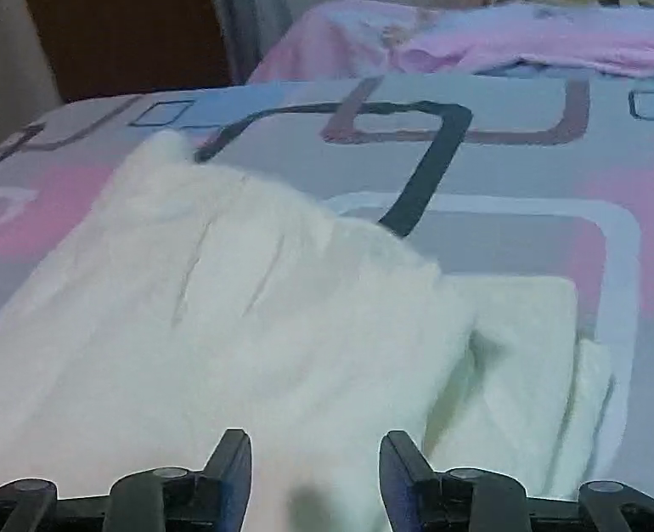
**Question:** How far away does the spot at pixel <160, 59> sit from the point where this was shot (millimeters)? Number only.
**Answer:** 2133

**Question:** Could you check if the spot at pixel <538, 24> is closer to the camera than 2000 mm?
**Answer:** Yep.

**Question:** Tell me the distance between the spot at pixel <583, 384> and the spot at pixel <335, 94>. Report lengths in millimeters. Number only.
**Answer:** 473

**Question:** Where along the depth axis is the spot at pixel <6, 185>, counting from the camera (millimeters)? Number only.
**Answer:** 644

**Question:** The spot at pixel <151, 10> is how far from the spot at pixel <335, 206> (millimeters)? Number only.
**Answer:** 1879

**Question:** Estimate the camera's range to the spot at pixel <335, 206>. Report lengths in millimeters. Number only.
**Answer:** 467

